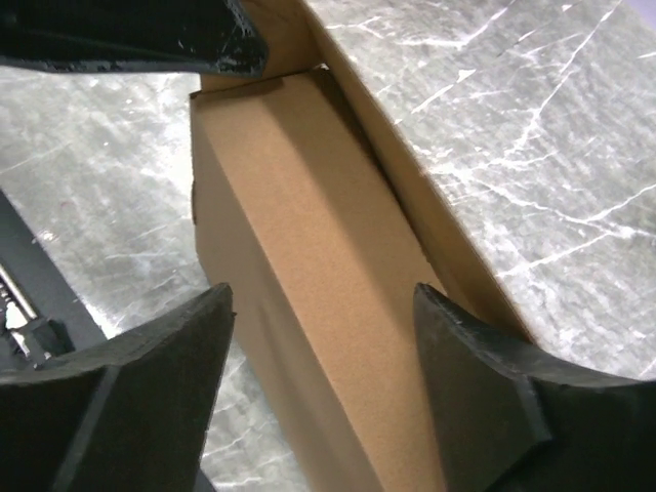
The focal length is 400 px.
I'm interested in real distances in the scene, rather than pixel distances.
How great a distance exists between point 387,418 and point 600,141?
445 millimetres

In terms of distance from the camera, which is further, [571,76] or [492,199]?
[571,76]

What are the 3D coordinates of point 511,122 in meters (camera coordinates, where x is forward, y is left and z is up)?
(0.421, -0.185, 0.128)

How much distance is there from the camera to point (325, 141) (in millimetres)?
159

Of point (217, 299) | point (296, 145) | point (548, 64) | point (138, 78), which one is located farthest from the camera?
point (548, 64)

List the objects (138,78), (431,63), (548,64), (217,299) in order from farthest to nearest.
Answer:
(548,64) > (431,63) > (138,78) > (217,299)

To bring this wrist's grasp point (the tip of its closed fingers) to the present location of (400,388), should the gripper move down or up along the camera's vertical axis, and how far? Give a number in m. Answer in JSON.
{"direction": "down", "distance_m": 0.029}

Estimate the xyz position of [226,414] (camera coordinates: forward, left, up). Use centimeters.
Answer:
(28.8, 7.9, -12.3)

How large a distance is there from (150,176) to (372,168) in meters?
0.241

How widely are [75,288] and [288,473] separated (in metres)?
0.205

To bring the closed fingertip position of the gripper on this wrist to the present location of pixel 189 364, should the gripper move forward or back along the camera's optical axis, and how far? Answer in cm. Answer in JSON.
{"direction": "back", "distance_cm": 4.2}

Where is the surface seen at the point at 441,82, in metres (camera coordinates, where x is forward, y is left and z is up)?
(0.419, -0.110, 0.169)

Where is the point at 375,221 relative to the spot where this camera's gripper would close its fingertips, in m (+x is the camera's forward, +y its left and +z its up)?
(0.002, -0.020, 0.027)

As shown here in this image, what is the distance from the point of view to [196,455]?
11.3cm

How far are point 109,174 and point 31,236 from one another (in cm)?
7.2

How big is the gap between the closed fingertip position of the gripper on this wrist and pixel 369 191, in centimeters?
4.3

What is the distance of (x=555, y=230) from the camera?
390 mm

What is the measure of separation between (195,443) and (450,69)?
0.429 metres

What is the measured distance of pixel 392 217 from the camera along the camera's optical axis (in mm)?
153

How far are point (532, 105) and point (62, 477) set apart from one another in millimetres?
489

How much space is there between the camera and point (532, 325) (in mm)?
355

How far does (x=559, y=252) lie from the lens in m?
0.383

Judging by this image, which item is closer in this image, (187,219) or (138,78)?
(187,219)

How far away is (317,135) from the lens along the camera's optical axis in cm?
16.0

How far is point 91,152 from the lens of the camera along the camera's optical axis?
0.327m

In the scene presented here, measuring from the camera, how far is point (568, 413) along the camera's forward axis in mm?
51

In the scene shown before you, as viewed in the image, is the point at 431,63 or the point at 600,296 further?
the point at 431,63
